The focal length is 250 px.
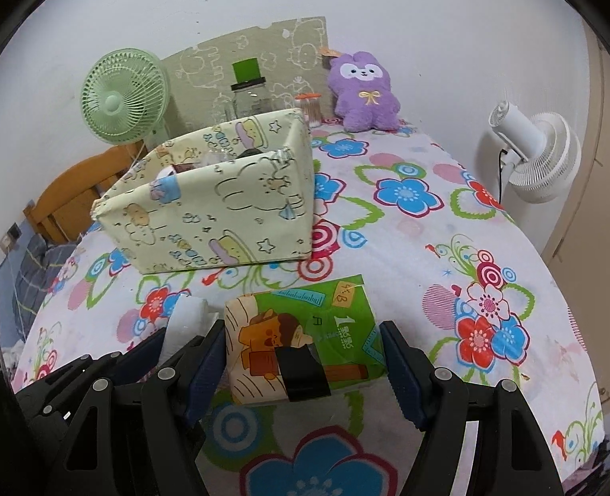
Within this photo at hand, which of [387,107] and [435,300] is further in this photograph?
[387,107]

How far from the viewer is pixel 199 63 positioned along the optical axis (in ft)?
1.460

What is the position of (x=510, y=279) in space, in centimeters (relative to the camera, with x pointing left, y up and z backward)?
(-17.6, -2.4, -15.5)

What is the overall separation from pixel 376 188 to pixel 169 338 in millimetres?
258

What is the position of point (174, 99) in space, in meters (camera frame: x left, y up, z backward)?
(0.346, 0.403, -0.502)

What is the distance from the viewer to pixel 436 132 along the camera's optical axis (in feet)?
1.870

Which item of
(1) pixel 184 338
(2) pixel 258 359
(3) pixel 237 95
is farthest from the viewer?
(3) pixel 237 95

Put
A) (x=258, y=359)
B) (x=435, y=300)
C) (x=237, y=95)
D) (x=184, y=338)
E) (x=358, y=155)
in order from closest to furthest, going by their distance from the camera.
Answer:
(x=258, y=359) → (x=184, y=338) → (x=435, y=300) → (x=358, y=155) → (x=237, y=95)

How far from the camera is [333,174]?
316 millimetres

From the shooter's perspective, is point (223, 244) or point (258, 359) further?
point (223, 244)

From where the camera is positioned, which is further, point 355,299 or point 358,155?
point 358,155

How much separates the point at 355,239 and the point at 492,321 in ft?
0.446

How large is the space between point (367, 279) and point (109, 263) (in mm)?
335

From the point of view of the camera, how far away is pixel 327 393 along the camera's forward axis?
0.089 m

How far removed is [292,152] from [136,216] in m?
0.137

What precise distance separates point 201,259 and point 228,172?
94 millimetres

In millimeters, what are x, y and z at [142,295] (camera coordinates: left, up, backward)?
(167, -46, -209)

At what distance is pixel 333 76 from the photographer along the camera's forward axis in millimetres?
433

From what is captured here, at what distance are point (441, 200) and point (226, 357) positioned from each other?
0.262m

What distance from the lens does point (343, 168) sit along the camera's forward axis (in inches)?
12.83

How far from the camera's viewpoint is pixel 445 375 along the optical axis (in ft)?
0.216

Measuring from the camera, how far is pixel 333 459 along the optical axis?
0.095 m

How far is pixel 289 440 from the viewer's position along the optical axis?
0.107m
